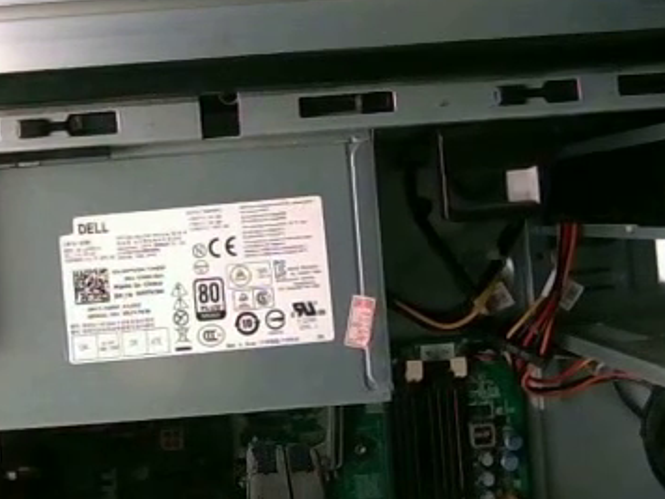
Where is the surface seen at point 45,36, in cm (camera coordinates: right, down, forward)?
(-14.6, -10.9, 35.5)

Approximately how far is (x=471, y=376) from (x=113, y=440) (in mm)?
173

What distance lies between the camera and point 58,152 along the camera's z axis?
200 mm

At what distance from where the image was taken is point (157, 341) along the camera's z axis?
213 millimetres

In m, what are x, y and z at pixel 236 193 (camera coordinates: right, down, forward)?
(-0.028, -0.016, 0.214)

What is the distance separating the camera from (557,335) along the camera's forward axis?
35.5 cm

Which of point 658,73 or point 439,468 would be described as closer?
point 658,73

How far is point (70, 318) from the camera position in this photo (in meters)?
0.209

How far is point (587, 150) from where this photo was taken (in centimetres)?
32.5

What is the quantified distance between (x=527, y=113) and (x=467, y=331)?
17.5 centimetres

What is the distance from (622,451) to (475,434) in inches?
3.28

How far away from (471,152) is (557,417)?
0.687 ft

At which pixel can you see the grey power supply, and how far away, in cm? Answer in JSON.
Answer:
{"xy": [178, 286], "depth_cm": 21.3}

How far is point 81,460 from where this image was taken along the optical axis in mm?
348

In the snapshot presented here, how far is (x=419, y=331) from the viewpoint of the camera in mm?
375

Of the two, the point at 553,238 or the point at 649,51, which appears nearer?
the point at 649,51

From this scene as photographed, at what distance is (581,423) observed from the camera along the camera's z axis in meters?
0.394
